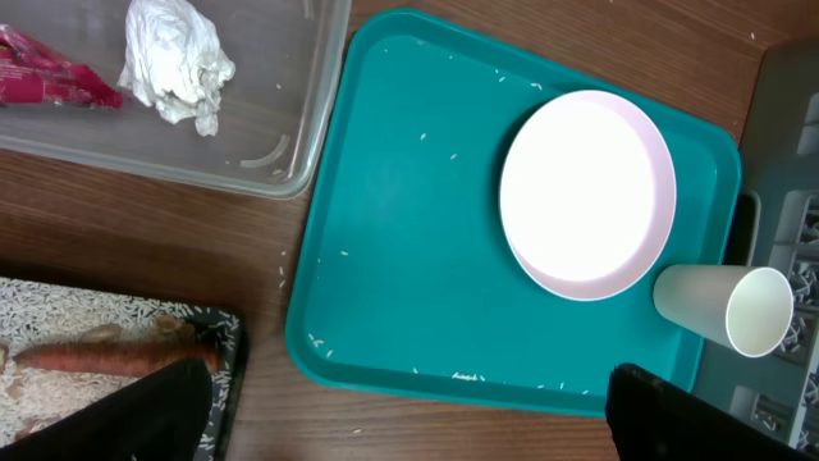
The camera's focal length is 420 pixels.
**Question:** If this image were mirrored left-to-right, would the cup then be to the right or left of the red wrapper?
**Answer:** left

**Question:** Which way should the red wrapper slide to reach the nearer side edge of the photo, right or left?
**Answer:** left

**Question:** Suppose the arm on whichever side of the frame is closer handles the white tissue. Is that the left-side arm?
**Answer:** yes

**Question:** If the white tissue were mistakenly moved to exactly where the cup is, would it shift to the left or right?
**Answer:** right

